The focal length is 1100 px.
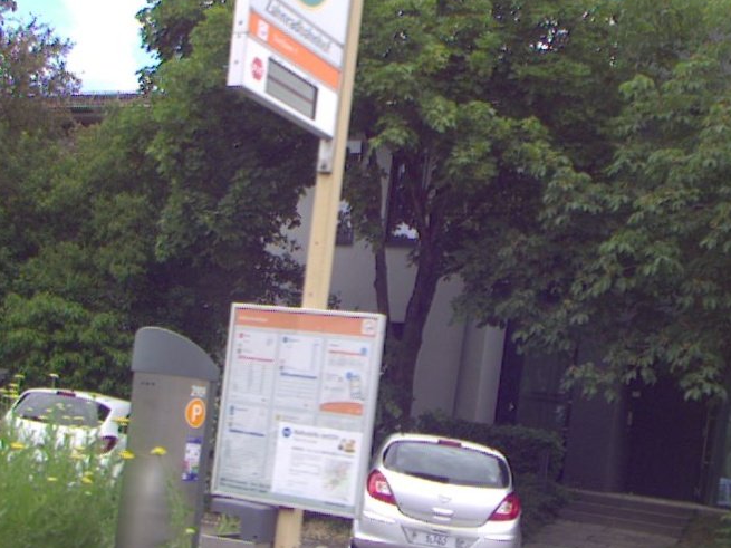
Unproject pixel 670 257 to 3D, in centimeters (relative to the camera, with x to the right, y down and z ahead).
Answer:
(334, -16, 1231)

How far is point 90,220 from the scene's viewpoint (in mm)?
19152

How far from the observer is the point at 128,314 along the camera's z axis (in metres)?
18.6

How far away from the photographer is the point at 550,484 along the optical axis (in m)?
18.2

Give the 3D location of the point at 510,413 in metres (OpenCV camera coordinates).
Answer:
(2.91, 2.69, 21.93)

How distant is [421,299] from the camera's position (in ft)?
60.0

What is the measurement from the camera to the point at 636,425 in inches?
840

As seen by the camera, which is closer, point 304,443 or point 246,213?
point 304,443

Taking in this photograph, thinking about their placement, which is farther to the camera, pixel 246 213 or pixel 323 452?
pixel 246 213

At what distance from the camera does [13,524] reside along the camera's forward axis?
17.8ft

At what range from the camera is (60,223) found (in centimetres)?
1959

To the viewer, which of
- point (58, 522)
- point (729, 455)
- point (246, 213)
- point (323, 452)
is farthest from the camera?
point (729, 455)

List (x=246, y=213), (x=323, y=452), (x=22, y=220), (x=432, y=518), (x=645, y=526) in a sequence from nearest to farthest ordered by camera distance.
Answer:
(x=323, y=452)
(x=432, y=518)
(x=246, y=213)
(x=645, y=526)
(x=22, y=220)

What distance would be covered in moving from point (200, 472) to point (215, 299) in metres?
13.4

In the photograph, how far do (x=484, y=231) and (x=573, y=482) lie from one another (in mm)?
5458

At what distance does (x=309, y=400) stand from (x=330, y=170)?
3.14 feet

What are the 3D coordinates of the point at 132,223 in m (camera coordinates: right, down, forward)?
(-3.74, -0.75, 17.98)

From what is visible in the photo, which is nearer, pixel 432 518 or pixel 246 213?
pixel 432 518

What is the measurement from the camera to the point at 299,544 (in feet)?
15.4

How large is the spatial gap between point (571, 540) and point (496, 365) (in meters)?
6.16

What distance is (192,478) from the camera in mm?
5724

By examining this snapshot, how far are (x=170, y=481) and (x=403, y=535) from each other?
518 cm

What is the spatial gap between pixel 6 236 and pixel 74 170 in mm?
1619
